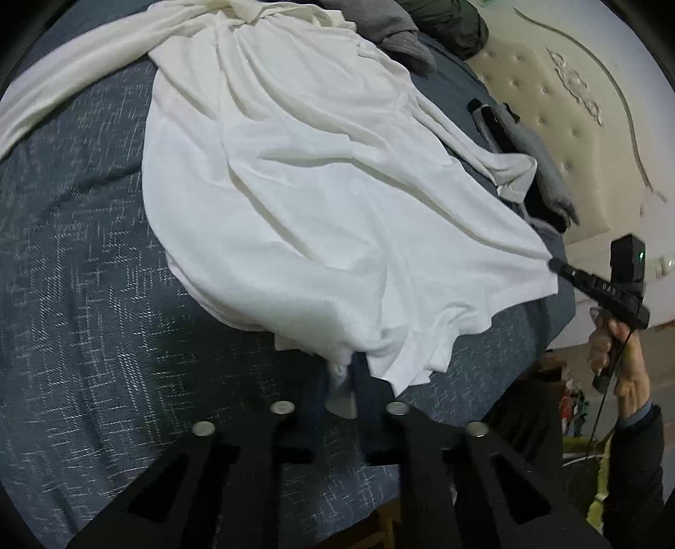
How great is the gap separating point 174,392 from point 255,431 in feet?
0.257

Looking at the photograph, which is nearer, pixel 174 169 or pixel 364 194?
pixel 174 169

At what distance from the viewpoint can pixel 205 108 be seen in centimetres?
15.0

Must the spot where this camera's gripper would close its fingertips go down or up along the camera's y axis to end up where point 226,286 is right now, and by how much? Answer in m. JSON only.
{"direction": "up", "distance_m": 0.035}

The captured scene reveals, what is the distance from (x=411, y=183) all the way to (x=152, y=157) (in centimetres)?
22.3

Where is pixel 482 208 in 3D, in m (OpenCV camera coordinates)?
(0.171, -0.092, 0.263)

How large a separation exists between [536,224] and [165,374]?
0.707 m

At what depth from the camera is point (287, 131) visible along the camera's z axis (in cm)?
17.0

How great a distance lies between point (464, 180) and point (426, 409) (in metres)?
0.248

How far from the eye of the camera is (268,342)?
14.7 cm

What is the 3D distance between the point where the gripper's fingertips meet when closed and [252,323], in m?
0.051

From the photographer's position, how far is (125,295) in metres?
0.110

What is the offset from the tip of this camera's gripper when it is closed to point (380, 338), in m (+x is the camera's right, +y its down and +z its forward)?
(0.023, -0.007, 0.004)

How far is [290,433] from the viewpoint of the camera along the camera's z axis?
2.83 inches

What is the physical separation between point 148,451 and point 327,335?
4.83 inches

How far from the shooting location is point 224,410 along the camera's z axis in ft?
0.402

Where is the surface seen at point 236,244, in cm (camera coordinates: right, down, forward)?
(-5.7, -2.4, 13.7)

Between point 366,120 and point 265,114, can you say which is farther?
point 366,120

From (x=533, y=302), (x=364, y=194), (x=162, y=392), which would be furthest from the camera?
(x=533, y=302)

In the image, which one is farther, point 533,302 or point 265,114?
point 533,302

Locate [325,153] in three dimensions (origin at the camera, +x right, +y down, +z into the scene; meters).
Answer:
(-0.011, -0.106, 0.187)

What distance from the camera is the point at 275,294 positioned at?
0.127 metres

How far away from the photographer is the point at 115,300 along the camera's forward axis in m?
0.105

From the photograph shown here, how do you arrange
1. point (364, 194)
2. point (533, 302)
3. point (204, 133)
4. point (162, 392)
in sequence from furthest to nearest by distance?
point (533, 302), point (364, 194), point (204, 133), point (162, 392)

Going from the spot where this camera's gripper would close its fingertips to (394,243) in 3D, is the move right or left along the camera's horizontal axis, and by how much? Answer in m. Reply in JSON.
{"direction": "right", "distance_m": 0.045}

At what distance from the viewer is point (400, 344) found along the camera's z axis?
150 mm
